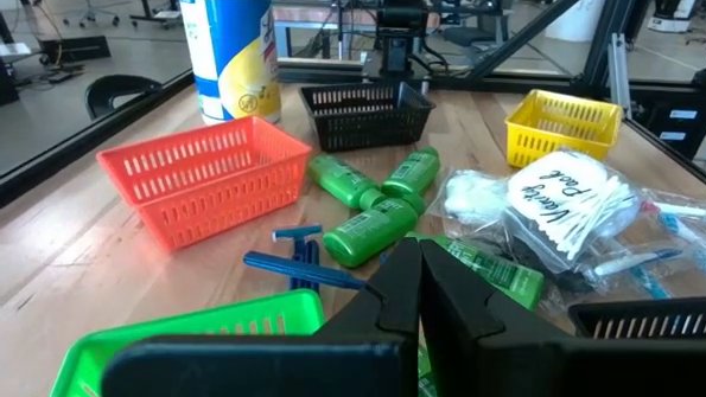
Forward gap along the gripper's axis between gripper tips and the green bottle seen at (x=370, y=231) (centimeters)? 18.7 centimeters.
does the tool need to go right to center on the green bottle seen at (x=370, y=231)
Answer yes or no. No.
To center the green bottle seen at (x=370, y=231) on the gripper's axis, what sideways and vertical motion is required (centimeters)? Left by 2.0 centimeters / down by 7.8 centimeters.
